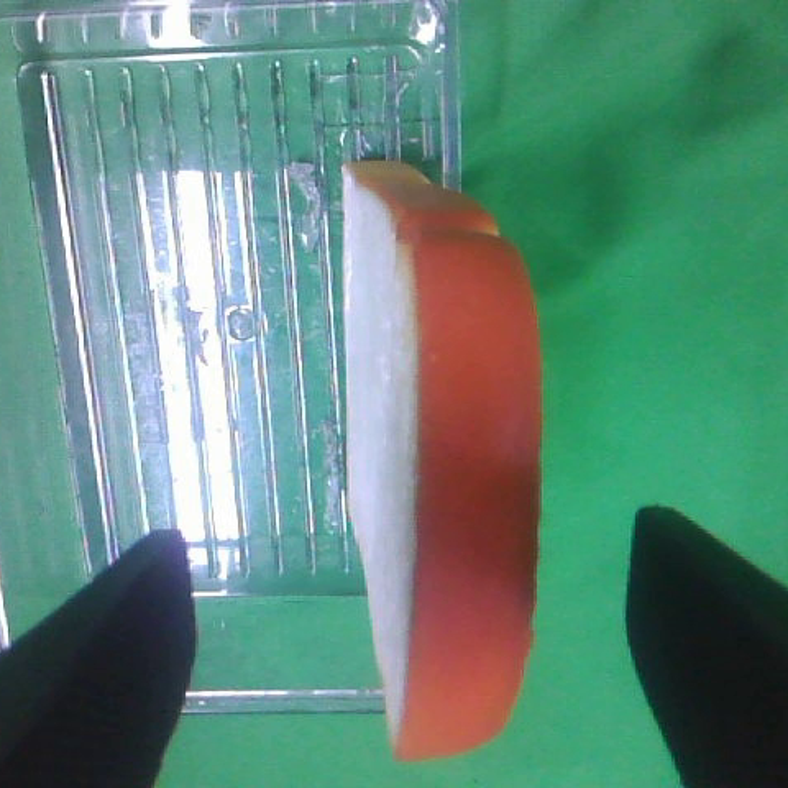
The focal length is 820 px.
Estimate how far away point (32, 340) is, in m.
0.260
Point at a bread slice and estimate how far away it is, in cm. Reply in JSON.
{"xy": [440, 324], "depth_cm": 12.3}
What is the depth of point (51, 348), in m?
0.258
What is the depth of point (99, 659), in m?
0.087
